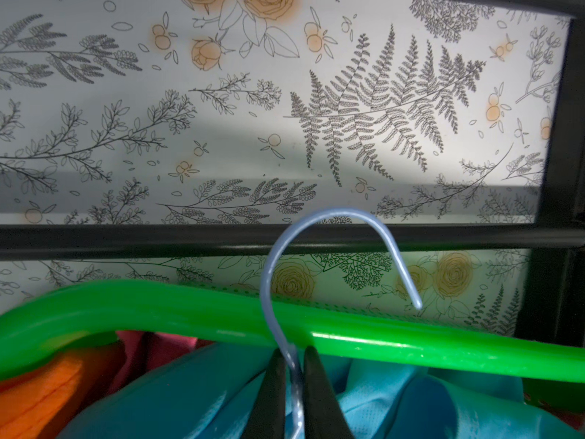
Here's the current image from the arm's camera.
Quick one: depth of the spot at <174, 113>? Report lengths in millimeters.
Looks like 160 mm.

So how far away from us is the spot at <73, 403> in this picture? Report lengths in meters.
Close to 0.095 m.

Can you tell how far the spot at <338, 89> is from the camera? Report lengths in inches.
6.9 in from the camera.

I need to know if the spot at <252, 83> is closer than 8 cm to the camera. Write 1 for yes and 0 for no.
0

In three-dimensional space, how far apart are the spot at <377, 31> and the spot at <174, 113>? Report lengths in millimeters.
Around 151 mm.

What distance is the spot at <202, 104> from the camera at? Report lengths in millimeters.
That's 162 mm.

